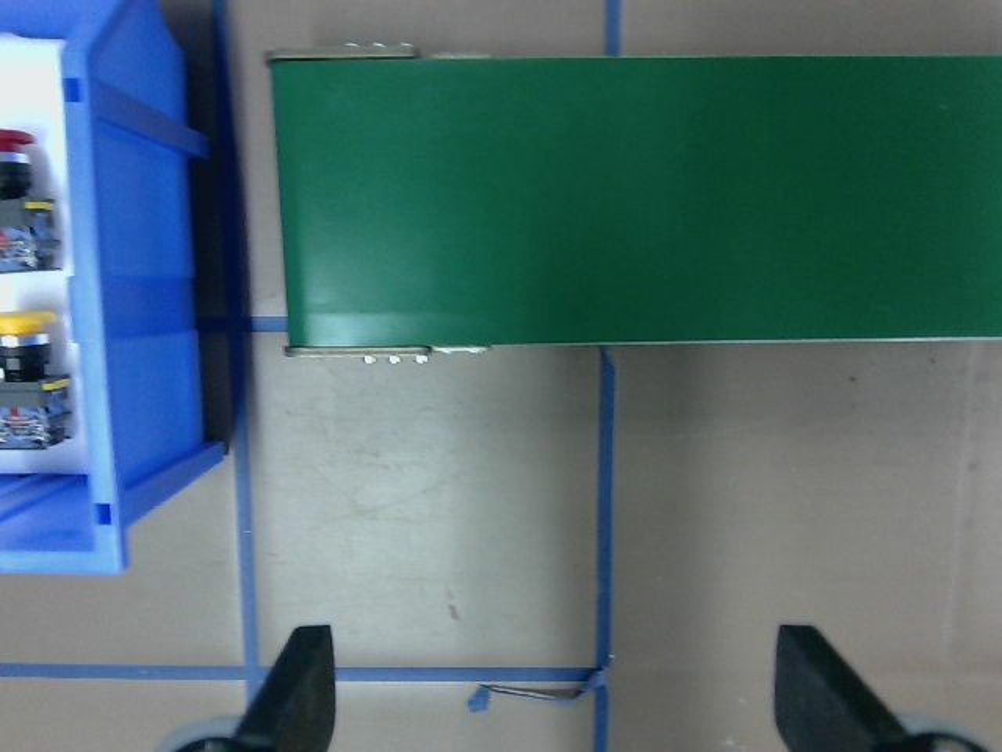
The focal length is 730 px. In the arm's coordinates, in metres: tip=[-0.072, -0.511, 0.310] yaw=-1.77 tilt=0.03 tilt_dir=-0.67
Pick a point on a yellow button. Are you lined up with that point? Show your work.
Yellow button: pixel (16, 321)
Where the gripper would land: (521, 426)
Gap right in the picture ≈ -0.281 m
Gap up in the picture ≈ 0.075 m
Picture right, in the arm's axes = (cos(yaw), sin(yaw)) = (cos(-1.77), sin(-1.77)) = (-0.198, -0.980)
Picture up, in the arm's axes = (-sin(yaw), cos(yaw)) = (0.980, -0.198)
Move = gap right × picture right + gap up × picture up = -0.281 × (-0.198, -0.980) + 0.075 × (0.980, -0.198) = (0.129, 0.261) m
New position = tip + move = (-0.072, -0.511) + (0.129, 0.261) = (0.057, -0.250) m
Distance to move = √(0.129² + 0.261²) = 0.291 m
Lined up (within 0.02 m)? 0.291 ≥ 0.02, so no
